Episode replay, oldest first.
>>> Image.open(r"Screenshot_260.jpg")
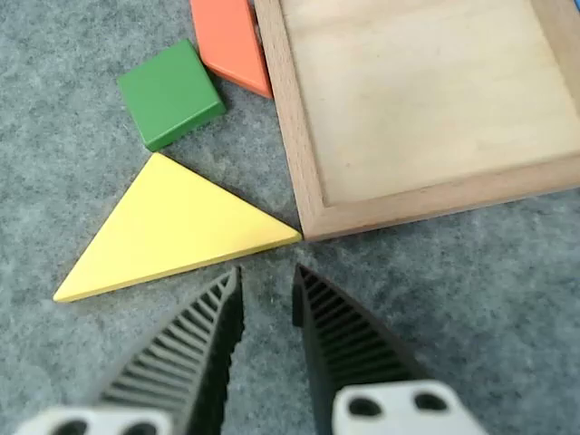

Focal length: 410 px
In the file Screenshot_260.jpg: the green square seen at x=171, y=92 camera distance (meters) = 0.162
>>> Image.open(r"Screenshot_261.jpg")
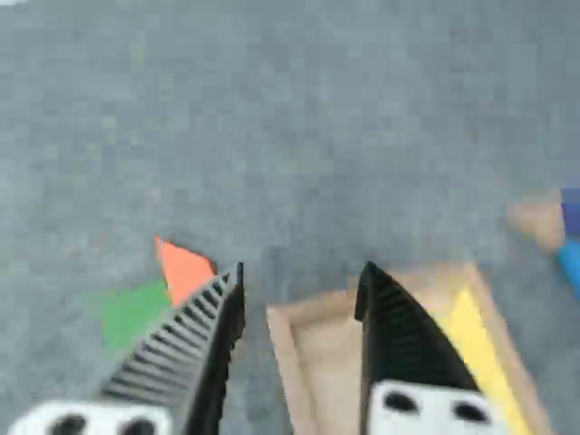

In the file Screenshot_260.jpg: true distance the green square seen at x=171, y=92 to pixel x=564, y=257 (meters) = 0.155
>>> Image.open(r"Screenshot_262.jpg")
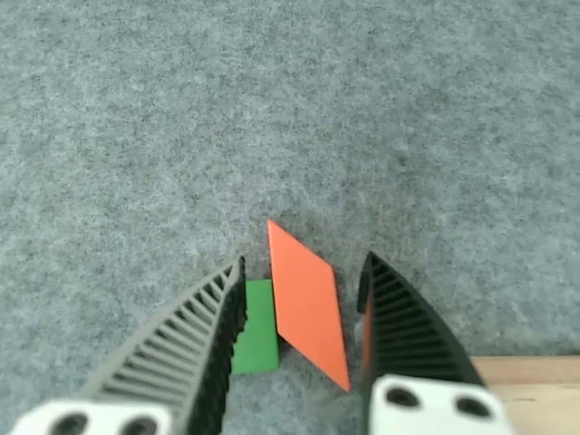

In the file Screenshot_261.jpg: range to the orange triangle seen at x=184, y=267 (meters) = 0.224
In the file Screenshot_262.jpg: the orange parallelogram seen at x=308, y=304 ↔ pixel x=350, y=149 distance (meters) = 0.078
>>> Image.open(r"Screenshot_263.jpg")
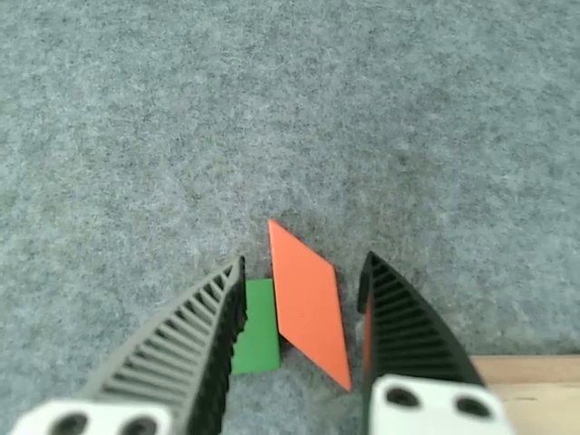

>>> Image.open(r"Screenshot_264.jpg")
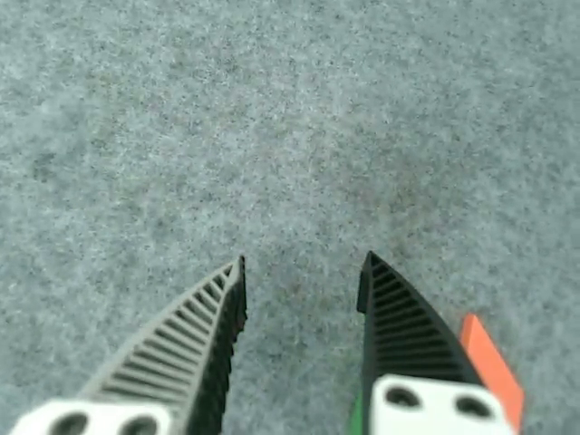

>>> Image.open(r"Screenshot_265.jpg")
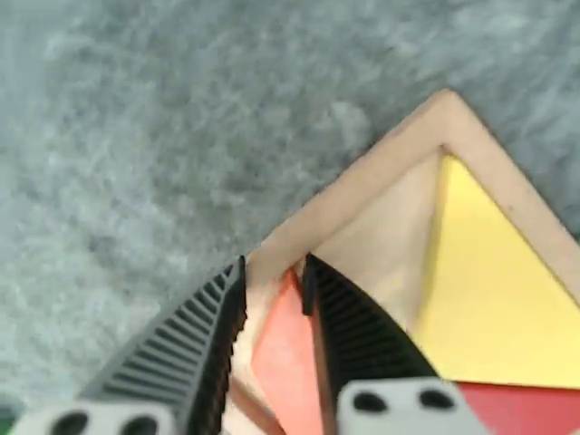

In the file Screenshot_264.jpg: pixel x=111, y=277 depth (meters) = 0.155
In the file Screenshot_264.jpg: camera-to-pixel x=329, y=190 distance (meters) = 0.178
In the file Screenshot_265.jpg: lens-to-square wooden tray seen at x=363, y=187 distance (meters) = 0.116
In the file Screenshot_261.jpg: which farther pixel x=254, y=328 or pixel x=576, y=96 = pixel x=576, y=96
